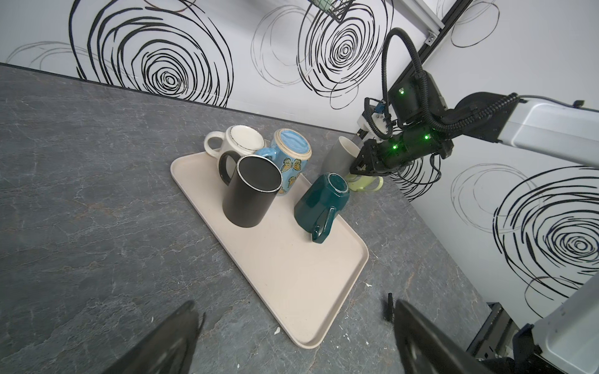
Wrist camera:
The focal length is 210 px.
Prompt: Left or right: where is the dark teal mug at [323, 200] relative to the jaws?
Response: Right.

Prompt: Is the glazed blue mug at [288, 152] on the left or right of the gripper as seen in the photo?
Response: Left.

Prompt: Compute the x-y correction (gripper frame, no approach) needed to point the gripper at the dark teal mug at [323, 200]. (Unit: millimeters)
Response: Right: 53 mm, down: 106 mm.

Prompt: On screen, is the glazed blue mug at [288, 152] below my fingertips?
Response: No.

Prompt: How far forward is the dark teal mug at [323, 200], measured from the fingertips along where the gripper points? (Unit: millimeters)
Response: Approximately 286 mm.

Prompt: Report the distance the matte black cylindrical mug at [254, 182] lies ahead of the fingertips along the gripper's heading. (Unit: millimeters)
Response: Approximately 234 mm.

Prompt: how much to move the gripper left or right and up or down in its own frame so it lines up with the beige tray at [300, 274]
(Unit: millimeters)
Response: Right: 9 mm, down: 207 mm.

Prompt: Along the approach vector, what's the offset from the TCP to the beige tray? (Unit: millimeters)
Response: Approximately 211 mm.

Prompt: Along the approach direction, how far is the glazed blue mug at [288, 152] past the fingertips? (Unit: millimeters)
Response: Approximately 319 mm.

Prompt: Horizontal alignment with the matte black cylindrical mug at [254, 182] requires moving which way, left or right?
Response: Left.

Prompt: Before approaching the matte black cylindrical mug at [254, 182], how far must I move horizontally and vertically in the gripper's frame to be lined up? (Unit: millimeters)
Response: Left: 63 mm, down: 47 mm.

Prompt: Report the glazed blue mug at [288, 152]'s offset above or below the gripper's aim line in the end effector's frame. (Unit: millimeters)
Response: Down: 28 mm.

